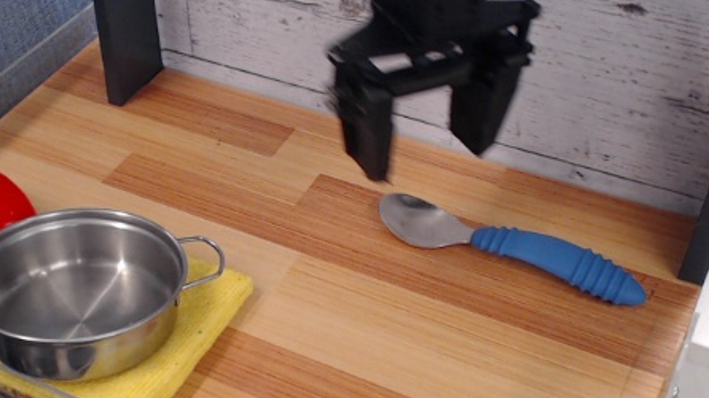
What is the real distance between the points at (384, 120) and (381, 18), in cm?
4.4
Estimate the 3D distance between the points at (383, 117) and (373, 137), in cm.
1.0
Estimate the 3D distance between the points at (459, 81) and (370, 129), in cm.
5.1
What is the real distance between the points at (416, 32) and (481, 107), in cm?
6.1
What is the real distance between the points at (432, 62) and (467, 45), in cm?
2.6
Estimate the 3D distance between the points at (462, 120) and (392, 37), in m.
0.073
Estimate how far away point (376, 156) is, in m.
0.422
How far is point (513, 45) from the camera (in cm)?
42.6
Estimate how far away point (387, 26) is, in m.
0.408
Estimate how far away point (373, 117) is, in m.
0.405
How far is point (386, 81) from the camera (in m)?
0.409
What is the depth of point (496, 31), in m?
0.412
